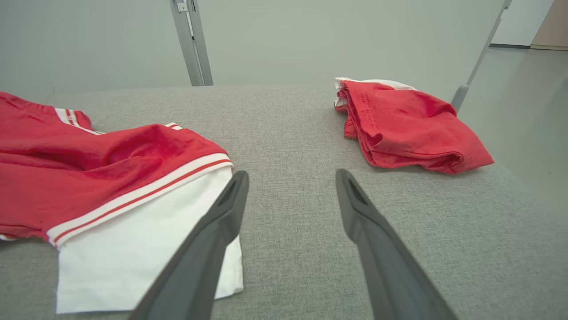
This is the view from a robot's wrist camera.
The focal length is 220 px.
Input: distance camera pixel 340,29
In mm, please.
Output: 682
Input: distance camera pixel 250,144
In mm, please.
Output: 272
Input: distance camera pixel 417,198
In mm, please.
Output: 215
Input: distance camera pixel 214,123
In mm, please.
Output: 306
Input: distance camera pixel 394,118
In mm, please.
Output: 252
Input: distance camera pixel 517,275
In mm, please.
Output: 165
